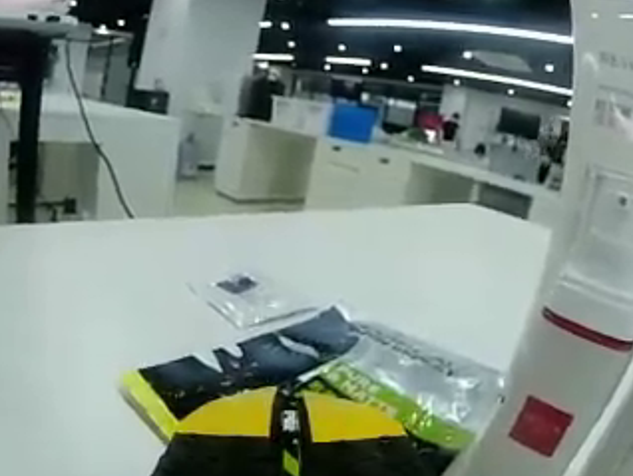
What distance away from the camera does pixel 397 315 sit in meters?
0.303

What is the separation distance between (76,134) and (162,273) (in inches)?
64.01

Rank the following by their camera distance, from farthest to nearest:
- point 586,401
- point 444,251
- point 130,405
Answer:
point 444,251 > point 130,405 > point 586,401

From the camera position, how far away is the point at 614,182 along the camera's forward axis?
3.81 inches

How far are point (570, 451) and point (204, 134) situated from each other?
4.694 metres

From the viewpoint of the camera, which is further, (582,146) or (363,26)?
(363,26)

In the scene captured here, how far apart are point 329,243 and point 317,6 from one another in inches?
208.24

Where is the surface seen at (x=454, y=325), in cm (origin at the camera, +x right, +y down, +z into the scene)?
(10.5, 6.7, 30.3)

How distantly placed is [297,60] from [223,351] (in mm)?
5306

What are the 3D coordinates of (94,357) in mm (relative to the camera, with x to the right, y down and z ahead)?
(-107, 60, 180)

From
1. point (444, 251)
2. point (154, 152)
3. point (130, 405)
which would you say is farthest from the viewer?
point (154, 152)

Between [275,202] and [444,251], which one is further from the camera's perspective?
[275,202]

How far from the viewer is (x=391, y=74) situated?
4777 mm

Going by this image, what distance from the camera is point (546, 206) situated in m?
2.088

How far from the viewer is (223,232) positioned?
1.340 feet

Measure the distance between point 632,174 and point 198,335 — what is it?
21.5cm

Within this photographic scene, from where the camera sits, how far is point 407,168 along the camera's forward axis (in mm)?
2504

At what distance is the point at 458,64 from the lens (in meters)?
4.556

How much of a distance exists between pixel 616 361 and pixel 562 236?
3.9 centimetres

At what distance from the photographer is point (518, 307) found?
14.27 inches

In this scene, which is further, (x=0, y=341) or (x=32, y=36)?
(x=32, y=36)

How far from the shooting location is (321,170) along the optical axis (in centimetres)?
297.0

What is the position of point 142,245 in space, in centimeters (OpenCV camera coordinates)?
(-14.5, 0.8, 33.2)
